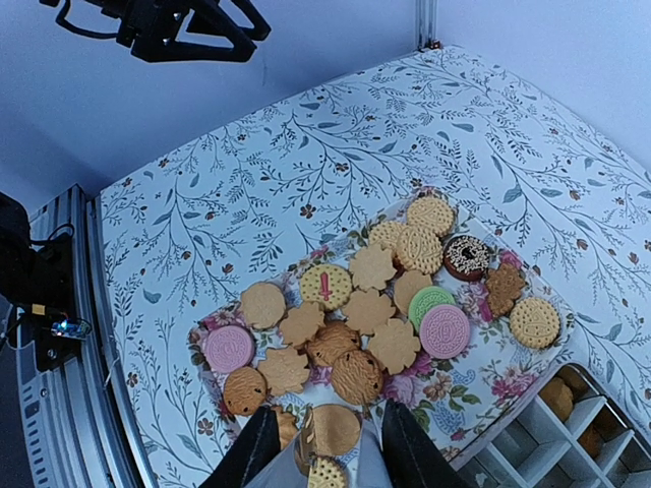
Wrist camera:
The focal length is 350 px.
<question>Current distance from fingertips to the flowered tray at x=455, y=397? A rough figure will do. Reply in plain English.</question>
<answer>The straight-line distance between the gripper tips and the flowered tray is 191 mm.</answer>
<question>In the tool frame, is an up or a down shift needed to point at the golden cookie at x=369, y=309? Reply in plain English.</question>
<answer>For pointing at the golden cookie at x=369, y=309, the required vertical shift in the tool frame is down.</answer>
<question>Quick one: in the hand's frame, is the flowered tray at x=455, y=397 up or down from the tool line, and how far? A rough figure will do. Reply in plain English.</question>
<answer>The up/down offset of the flowered tray at x=455, y=397 from the tool axis, in the gripper's frame, is 126 mm down.</answer>
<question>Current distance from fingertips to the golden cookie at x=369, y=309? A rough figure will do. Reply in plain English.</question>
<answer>The straight-line distance between the gripper tips and the golden cookie at x=369, y=309 is 188 mm.</answer>
